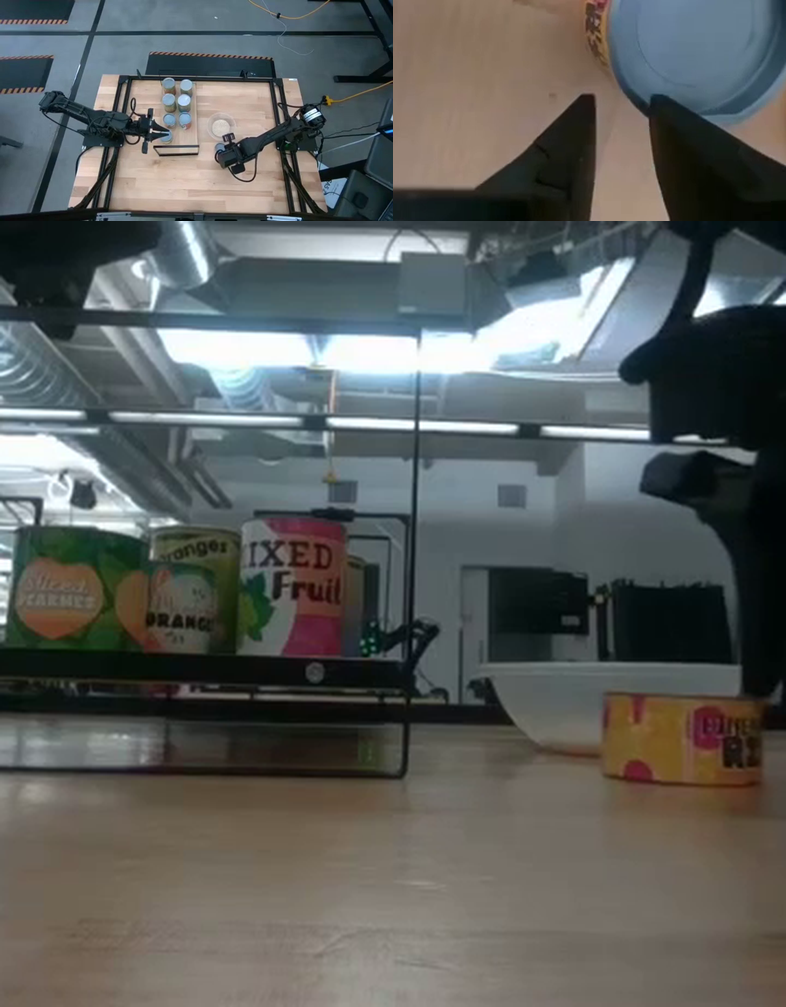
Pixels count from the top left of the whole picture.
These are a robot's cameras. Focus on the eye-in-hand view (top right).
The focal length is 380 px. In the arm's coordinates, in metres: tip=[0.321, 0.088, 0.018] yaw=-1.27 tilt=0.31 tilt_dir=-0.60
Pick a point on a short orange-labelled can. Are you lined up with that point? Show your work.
Short orange-labelled can: at (706, 9)
Going straight down, the gripper lands at: (590, 92)
Error right in the image ≈ 0.024 m
Error up in the image ≈ 0.031 m
Image right, in the arm's axes = (cos(yaw), sin(yaw)) = (cos(-1.27), sin(-1.27)) = (0.296, -0.955)
Image up, in the arm's axes = (-sin(yaw), cos(yaw)) = (0.955, 0.296)
Move = error right × image right + error up × image up = 0.024 × (0.296, -0.955) + 0.031 × (0.955, 0.296) = (0.037, -0.014) m
Goal = tip + move = (0.321, 0.088) + (0.037, -0.014) = (0.358, 0.074) m
Distance to move = √(0.037² + (-0.014)²) = 0.040 m
Lined up (within 0.02 m)? 0.040 ≥ 0.02, so no
